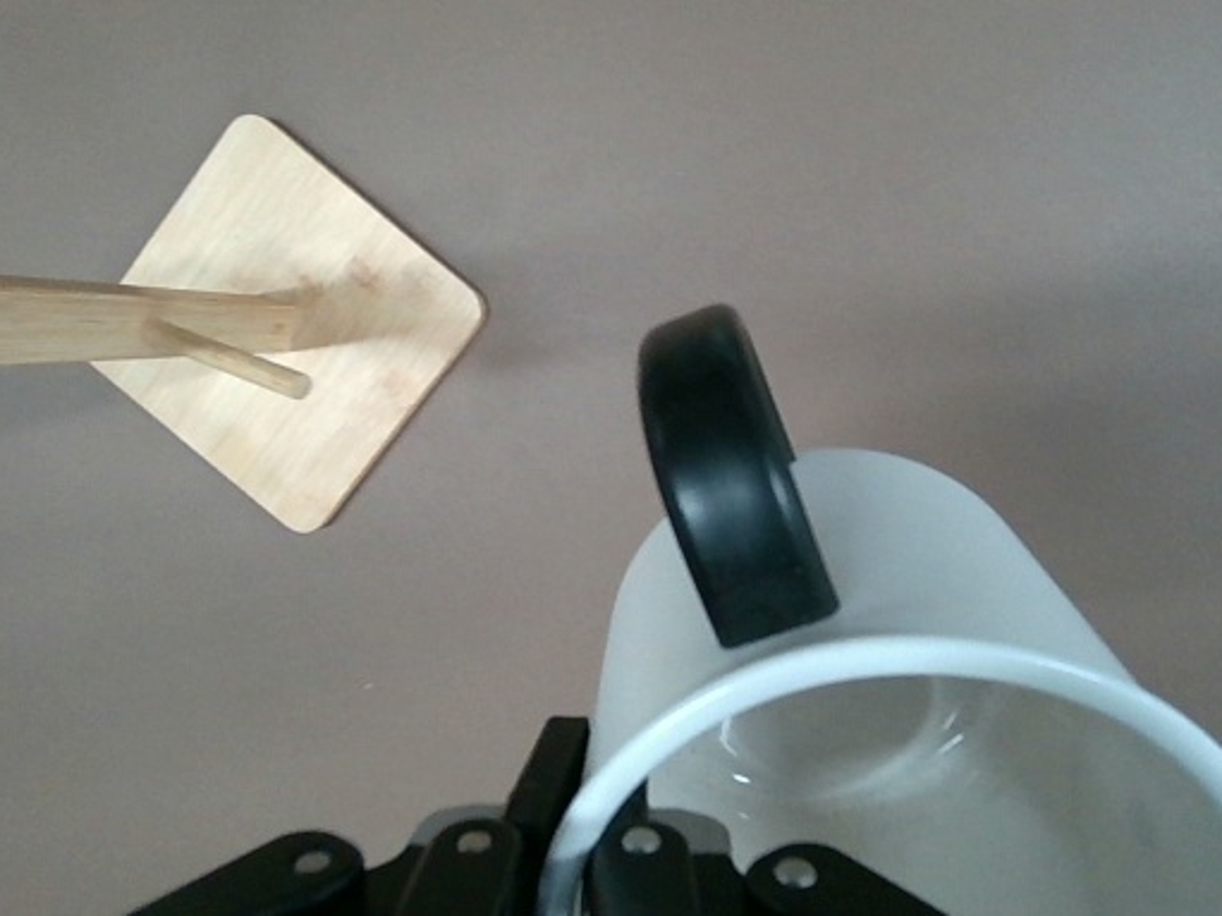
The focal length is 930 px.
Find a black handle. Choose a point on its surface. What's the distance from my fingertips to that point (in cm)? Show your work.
Where the fingertips would meet: at (588, 803), depth: about 16.4 cm
Black handle: at (730, 467), depth: about 11.3 cm
Forward = object depth - fingertip depth = 11.3 - 16.4 = -5.1 cm
Right of the fingertips: about 2.1 cm
Down from the fingertips: about -6.0 cm
Total distance = sqrt(forward^2 + right^2 + down^2) = sqrt((-5.1)^2 + 2.1^2 + (-6.0)^2) = 8.1 cm
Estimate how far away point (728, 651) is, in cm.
11.9
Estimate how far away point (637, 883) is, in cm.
11.1
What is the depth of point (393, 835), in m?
0.518
